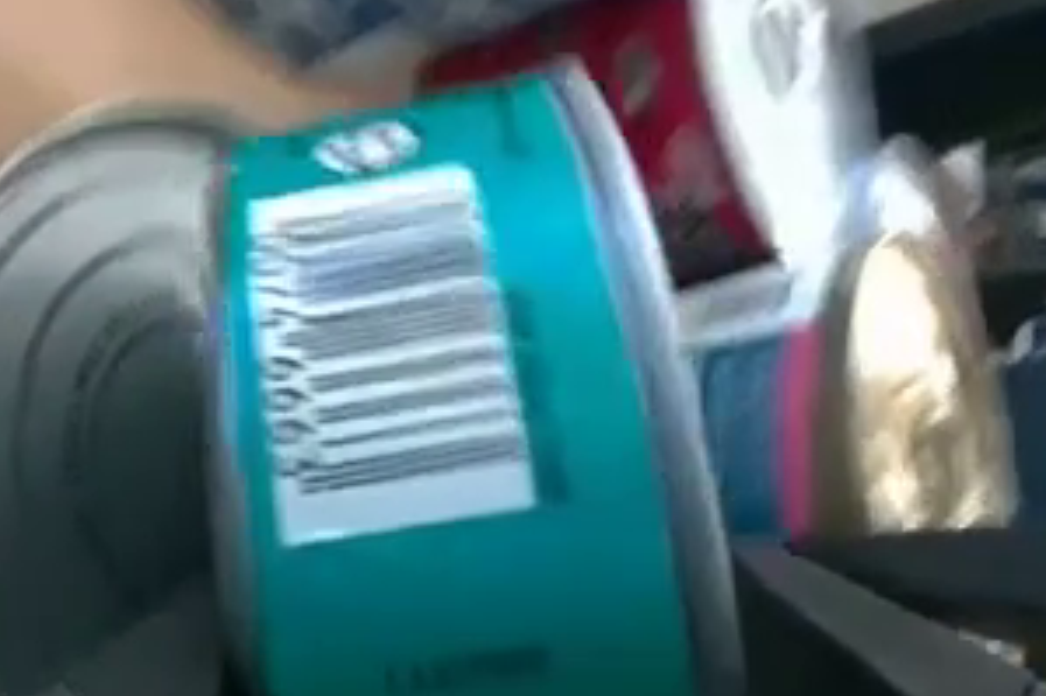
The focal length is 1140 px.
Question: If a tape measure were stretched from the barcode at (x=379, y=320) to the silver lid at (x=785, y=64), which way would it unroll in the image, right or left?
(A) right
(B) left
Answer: (A)

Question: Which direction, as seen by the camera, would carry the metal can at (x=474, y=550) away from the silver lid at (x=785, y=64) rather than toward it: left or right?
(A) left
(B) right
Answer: (A)

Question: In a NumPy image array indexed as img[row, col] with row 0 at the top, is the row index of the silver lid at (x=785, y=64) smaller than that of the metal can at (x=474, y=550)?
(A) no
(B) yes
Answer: (B)

